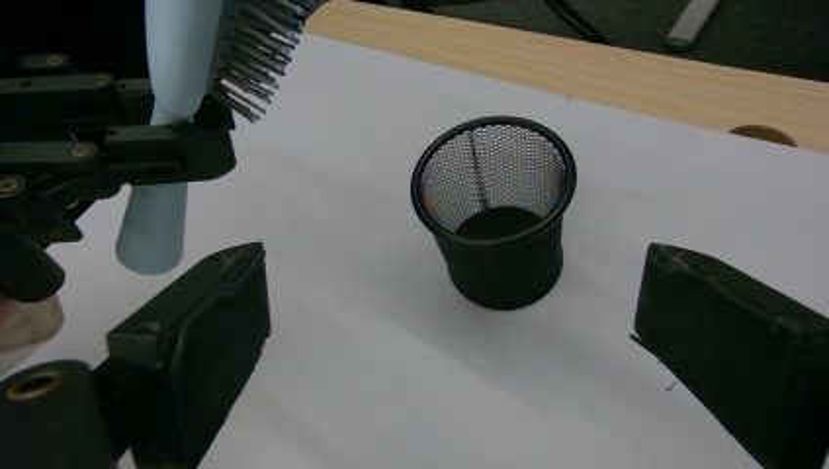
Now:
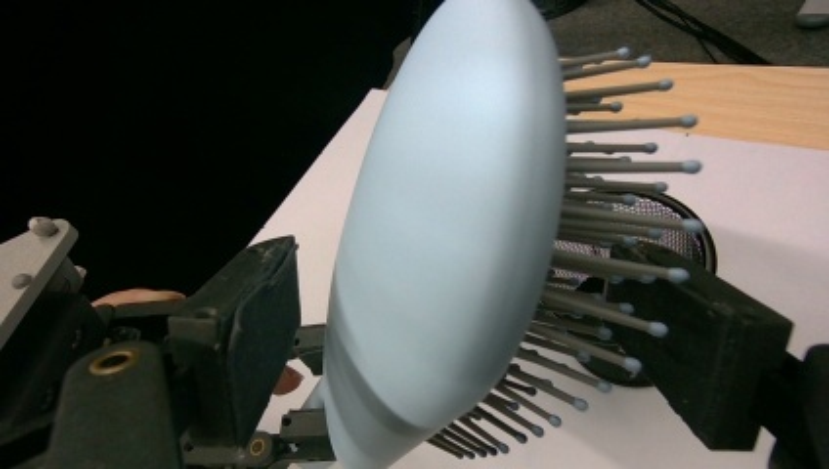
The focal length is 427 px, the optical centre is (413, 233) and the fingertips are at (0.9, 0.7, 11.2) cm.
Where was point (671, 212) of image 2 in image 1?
[552, 147]
